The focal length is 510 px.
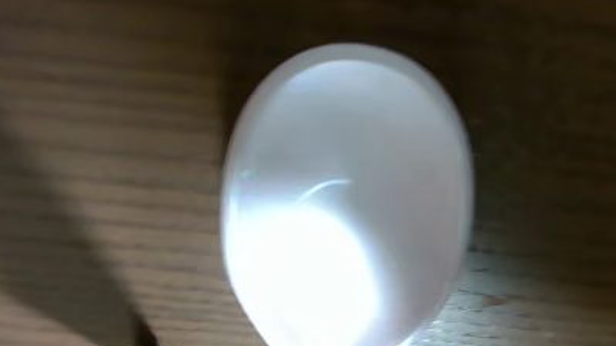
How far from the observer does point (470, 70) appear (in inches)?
2.39

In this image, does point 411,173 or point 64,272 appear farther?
point 64,272

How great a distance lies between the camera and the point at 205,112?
0.070 meters

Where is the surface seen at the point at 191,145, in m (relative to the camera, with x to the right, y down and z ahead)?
(-0.016, -0.004, 0.073)

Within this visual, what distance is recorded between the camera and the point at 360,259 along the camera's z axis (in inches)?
2.78

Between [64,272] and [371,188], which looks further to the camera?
[64,272]

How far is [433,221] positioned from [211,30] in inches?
1.45

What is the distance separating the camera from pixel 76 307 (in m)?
0.094

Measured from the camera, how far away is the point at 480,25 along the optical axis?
0.058 metres

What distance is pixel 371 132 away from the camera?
0.063 meters

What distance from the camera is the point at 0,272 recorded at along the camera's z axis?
0.092 metres

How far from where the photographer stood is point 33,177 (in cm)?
8.0

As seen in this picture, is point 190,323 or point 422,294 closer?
point 422,294

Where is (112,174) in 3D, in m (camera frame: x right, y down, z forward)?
(-0.028, 0.000, 0.078)

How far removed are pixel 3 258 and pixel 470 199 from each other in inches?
3.00

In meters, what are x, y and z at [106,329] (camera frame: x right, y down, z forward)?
(-0.036, 0.029, 0.097)

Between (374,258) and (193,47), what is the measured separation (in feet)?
0.119

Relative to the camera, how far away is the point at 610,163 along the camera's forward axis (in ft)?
0.209
